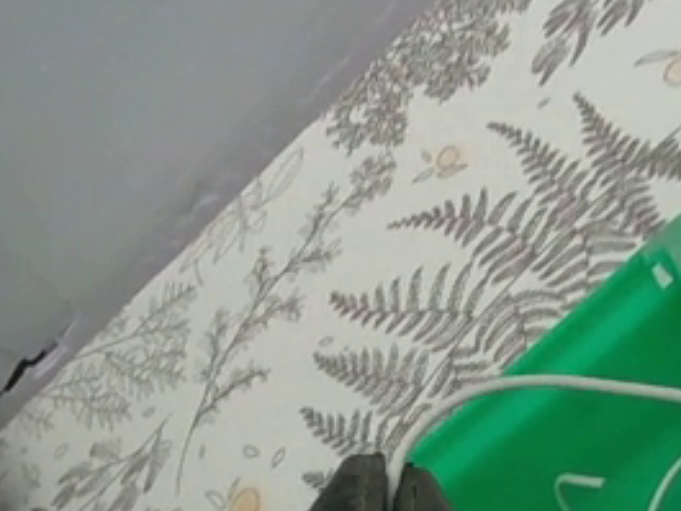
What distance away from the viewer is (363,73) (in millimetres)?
353

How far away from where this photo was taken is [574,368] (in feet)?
0.686

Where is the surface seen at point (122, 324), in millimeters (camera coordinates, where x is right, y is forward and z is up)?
(-82, 384, -27)

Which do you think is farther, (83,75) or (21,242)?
(21,242)

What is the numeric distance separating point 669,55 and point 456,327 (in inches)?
3.71

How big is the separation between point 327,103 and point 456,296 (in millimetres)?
101

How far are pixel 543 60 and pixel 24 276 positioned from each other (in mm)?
205

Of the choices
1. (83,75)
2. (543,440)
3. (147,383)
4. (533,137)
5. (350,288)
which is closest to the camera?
(543,440)

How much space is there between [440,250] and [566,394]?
9.8 centimetres

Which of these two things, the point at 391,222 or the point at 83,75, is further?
the point at 83,75

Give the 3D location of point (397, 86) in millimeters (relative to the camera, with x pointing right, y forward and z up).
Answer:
(19, 339, 55)

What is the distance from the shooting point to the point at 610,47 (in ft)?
0.950

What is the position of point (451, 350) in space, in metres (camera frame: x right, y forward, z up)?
(0.031, 0.284, -0.027)

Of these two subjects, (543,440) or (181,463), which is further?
(181,463)

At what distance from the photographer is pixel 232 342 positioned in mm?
342

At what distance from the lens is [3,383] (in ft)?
1.352

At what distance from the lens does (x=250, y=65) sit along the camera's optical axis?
35.5cm

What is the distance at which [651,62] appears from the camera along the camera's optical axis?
0.913ft

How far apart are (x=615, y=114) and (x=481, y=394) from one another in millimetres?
100

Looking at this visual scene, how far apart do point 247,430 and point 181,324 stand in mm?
58

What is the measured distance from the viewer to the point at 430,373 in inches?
11.23

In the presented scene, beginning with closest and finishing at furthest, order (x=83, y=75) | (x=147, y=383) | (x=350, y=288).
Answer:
(x=350, y=288)
(x=83, y=75)
(x=147, y=383)

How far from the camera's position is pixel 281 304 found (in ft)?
1.098
